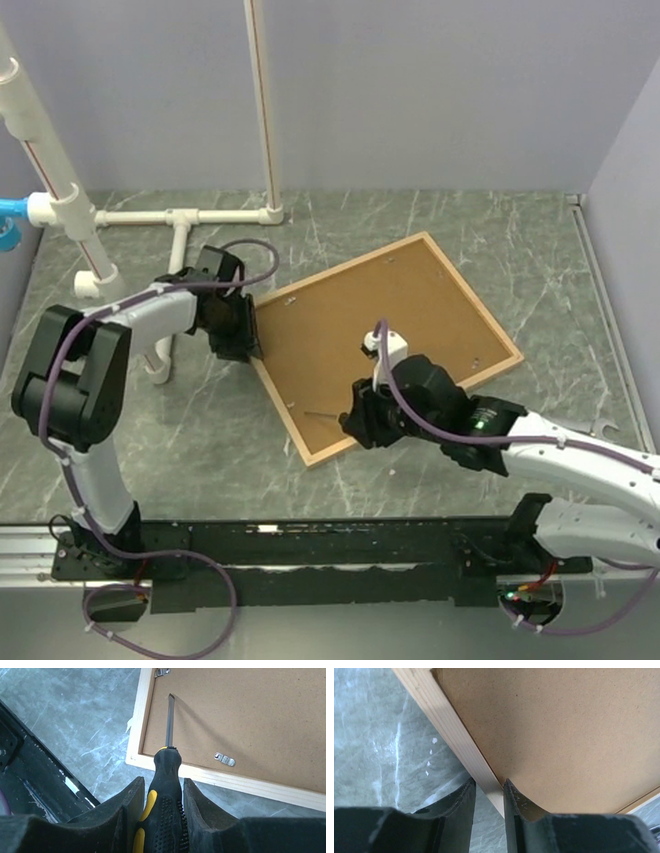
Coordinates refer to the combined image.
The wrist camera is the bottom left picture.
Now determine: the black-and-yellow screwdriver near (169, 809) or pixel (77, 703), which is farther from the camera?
pixel (77, 703)
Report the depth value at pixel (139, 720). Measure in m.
0.254
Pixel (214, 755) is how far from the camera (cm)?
22.6
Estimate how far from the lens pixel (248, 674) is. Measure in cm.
20.8
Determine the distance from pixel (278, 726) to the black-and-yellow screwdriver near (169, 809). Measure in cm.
15.5
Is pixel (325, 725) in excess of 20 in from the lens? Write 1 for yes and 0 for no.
0
